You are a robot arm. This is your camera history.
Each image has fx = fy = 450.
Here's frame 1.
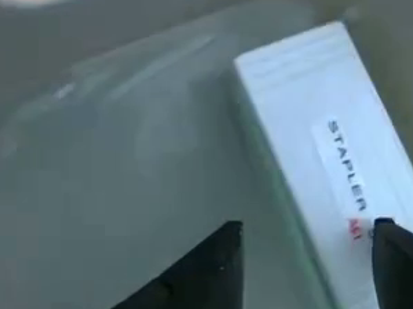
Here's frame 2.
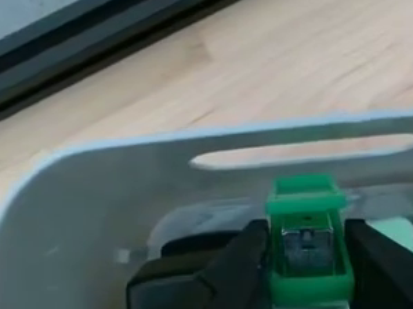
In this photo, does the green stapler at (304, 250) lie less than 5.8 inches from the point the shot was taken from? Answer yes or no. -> yes
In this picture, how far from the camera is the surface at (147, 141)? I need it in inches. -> ~3.9 inches
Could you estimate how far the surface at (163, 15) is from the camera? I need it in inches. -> ~6.9 inches
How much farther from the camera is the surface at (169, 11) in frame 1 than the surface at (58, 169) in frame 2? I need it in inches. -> 1.7 inches
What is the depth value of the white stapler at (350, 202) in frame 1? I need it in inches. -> ~4.2 inches
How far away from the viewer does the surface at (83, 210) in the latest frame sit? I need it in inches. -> ~4.6 inches
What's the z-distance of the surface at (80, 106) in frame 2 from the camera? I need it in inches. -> ~7.4 inches
